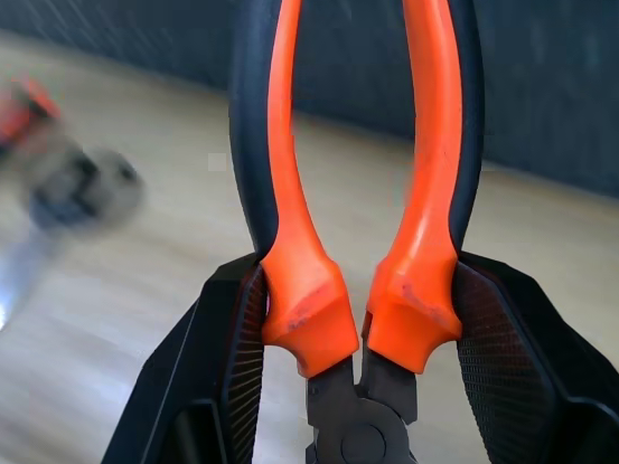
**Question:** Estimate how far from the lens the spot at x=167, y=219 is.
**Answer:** 26.3 centimetres.

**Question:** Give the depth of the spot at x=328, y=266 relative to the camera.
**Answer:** 8.6 centimetres.

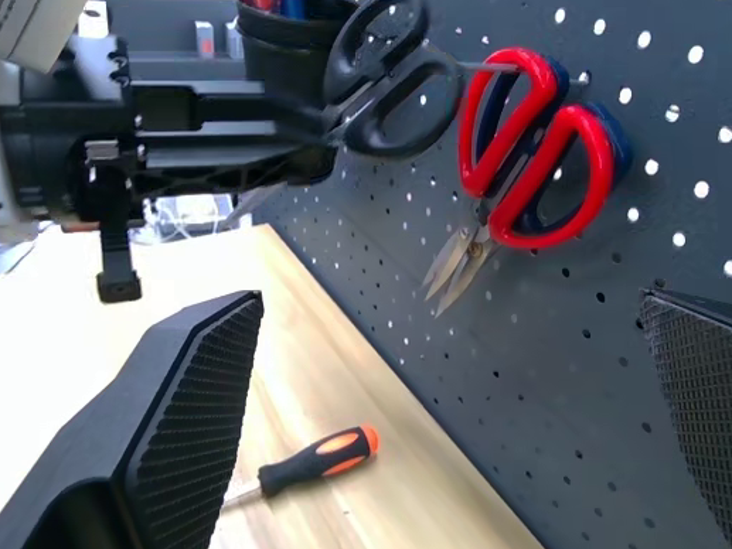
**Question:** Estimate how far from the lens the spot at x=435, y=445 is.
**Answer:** 41.8 centimetres.

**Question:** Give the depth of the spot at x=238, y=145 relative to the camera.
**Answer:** 19.9 centimetres.

